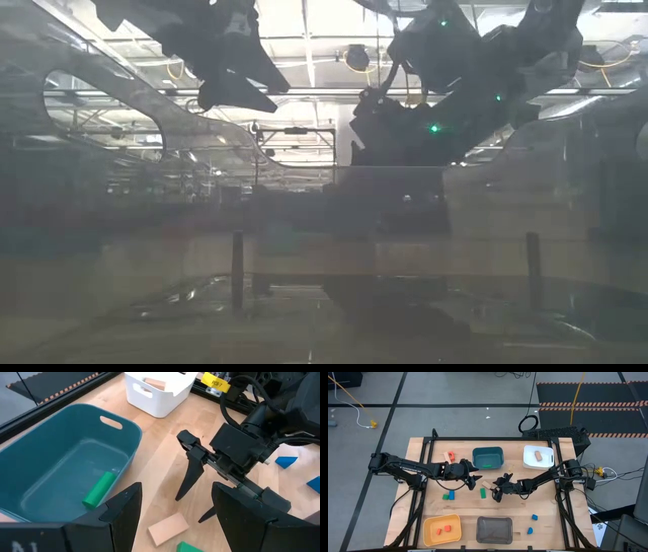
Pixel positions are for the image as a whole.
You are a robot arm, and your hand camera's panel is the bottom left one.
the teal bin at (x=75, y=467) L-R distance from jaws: 6.6 inches to the left
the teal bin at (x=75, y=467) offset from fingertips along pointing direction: 7.0 inches
